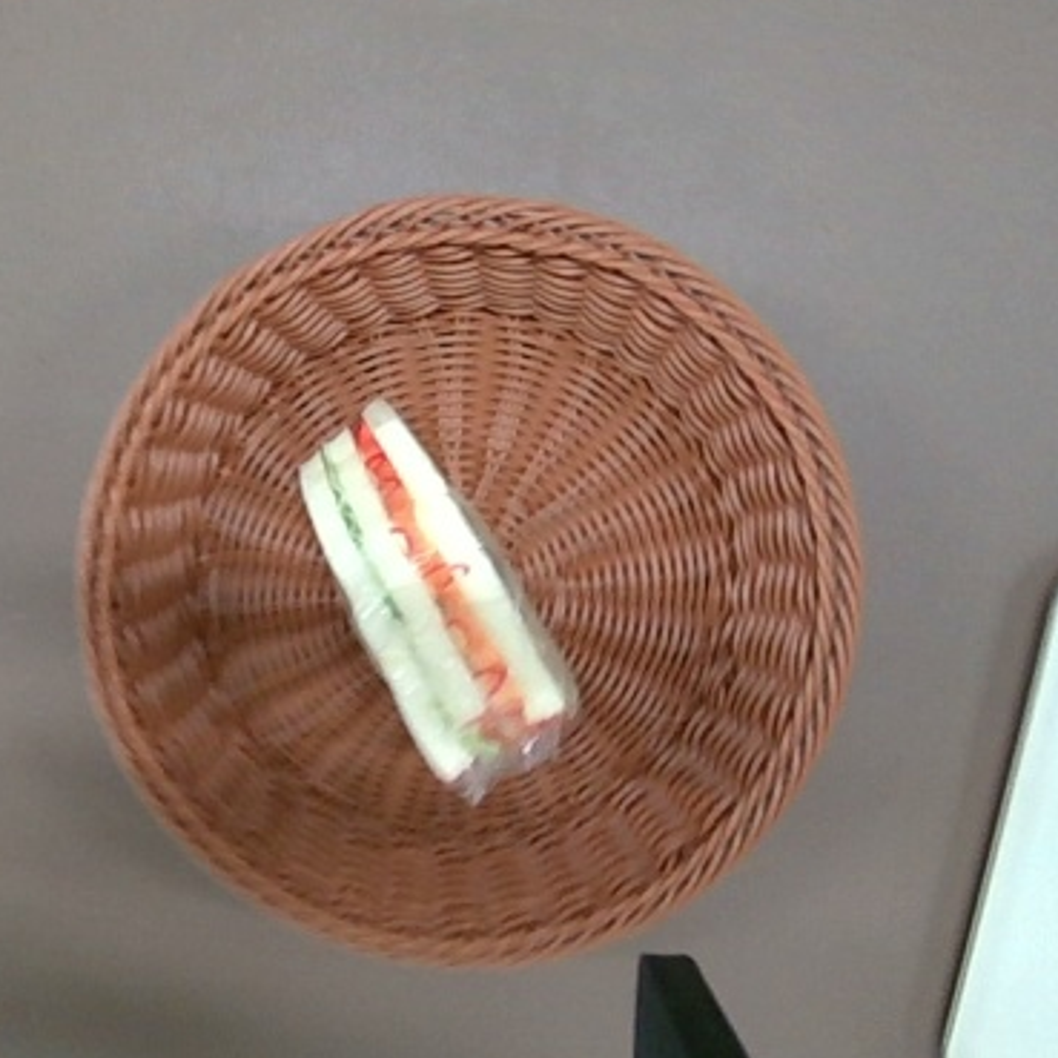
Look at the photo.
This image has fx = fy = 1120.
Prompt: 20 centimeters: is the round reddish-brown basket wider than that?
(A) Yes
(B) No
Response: A

